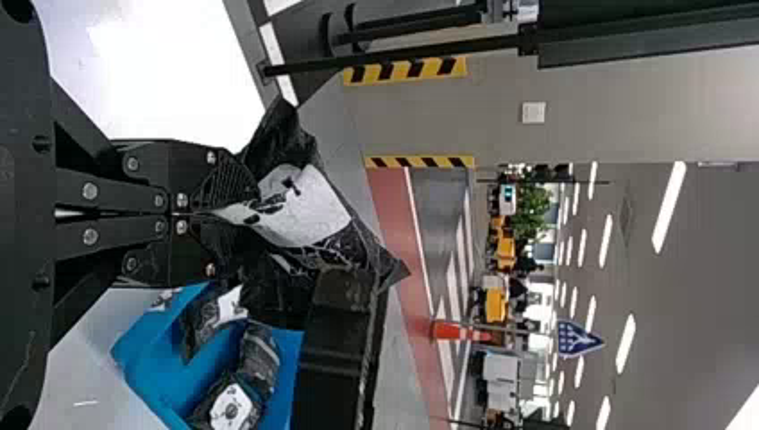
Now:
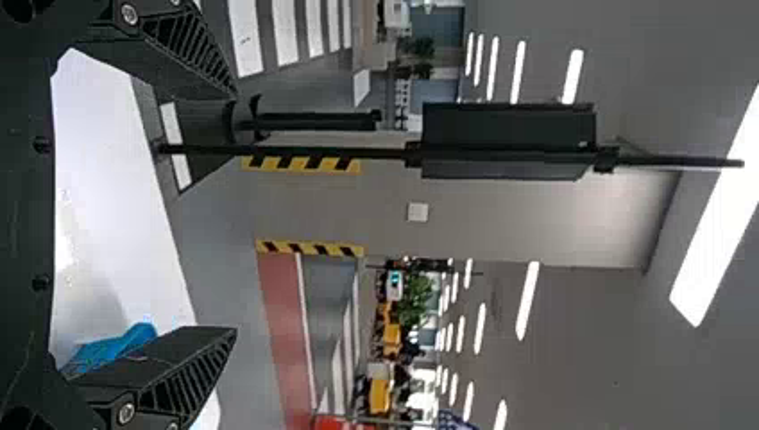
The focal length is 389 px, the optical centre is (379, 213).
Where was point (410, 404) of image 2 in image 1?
[527, 315]
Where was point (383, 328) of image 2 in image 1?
[497, 242]
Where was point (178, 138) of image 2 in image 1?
[279, 59]
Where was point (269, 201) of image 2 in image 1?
[373, 116]
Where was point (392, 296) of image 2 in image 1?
[506, 210]
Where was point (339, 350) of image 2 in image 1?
[453, 262]
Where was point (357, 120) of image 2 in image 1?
[459, 14]
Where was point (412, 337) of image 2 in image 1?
[528, 252]
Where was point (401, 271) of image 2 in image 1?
[515, 184]
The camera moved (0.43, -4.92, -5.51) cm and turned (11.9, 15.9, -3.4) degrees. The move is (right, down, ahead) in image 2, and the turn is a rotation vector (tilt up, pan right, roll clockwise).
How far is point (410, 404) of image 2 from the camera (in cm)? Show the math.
In image 1: (527, 315)
Lens distortion: small
Corrected for the turn = (527, 315) rotated by (-11.9, -15.9, 3.4) degrees = (410, 404)
Shift in x = 410 - 410 = 0 px, too small to triangulate
Depth ≈ 924.6 cm
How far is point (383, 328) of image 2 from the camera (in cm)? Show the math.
In image 1: (497, 242)
Lens distortion: small
Corrected for the turn = (497, 242) rotated by (-11.9, -15.9, 3.4) degrees = (383, 327)
Shift in y = 327 - 328 = -1 px, too small to triangulate
Depth ≈ 900.8 cm
